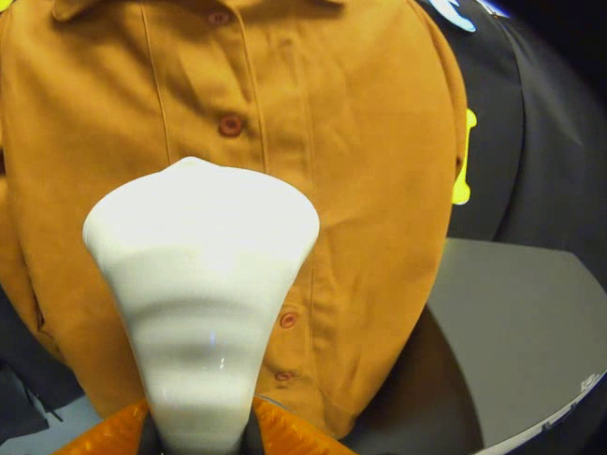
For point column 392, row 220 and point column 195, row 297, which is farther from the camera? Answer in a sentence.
Between point column 195, row 297 and point column 392, row 220, the one that lies farther from the camera is point column 392, row 220.

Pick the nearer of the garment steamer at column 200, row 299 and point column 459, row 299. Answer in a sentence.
Measured from the camera, the closer of the garment steamer at column 200, row 299 and point column 459, row 299 is the garment steamer at column 200, row 299.

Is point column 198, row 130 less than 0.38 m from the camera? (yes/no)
yes

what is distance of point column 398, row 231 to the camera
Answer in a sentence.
From the viewpoint of this photo, point column 398, row 231 is 0.233 m away.

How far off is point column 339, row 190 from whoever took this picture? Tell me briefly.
Point column 339, row 190 sits 0.215 m from the camera.

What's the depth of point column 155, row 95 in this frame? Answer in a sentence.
From where the picture was taken, point column 155, row 95 is about 0.161 m away.

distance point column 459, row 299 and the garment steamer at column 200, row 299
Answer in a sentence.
From point column 459, row 299 to the garment steamer at column 200, row 299 it is 0.269 m.

